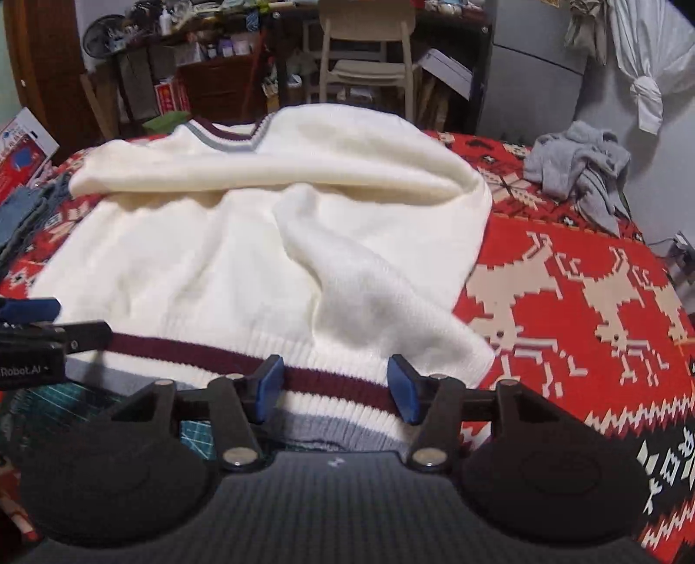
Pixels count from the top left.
Operator: Which of the surface at column 197, row 314 or the surface at column 531, row 274 is the shorter distance from the camera?
Robot: The surface at column 197, row 314
Operator: Which of the surface at column 534, row 188 or the woven patterned blanket located at column 565, row 278 is the shorter distance from the camera?
Robot: The woven patterned blanket located at column 565, row 278
Operator: Which of the surface at column 138, row 77 or the surface at column 353, row 142 is the shorter distance from the camera?
Robot: The surface at column 353, row 142
Operator: Give me the range from the camera to the surface at column 502, row 318. No need to be exact.
Robot: Approx. 0.20 meters
Operator: the depth at the surface at column 292, row 321? No need to be exact.
Robot: Approx. 0.18 meters
Operator: How distant is the surface at column 534, row 188 from the surface at column 353, row 142? No need to be exact.
Robot: Approx. 0.23 meters
Operator: what is distance between the surface at column 502, row 318 and the woven patterned blanket located at column 565, row 278
No need to be exact.
Robot: Approx. 0.09 meters
